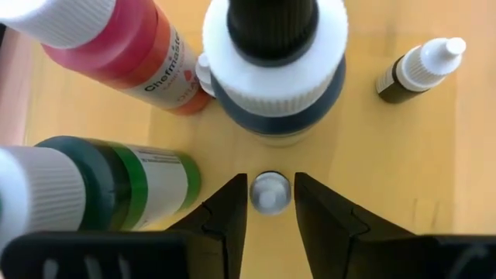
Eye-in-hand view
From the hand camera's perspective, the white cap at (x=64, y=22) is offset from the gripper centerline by six centimetres up.
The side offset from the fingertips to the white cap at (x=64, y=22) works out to five centimetres left.
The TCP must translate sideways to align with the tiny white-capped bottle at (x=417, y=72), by five centimetres right.
